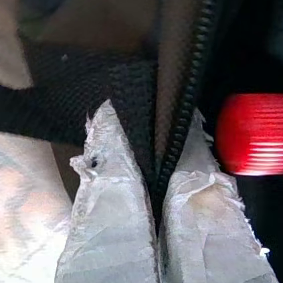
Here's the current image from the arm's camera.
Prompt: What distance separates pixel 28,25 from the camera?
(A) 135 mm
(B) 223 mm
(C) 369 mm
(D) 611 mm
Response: B

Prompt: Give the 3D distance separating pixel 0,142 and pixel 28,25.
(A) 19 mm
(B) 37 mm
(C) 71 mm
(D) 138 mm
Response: C

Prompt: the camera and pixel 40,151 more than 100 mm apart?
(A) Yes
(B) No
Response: A

